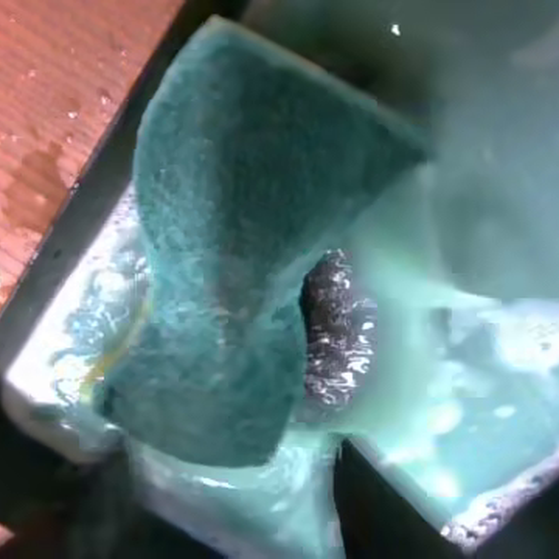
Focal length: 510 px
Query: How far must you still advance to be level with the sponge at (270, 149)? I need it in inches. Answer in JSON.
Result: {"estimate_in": 1.7}
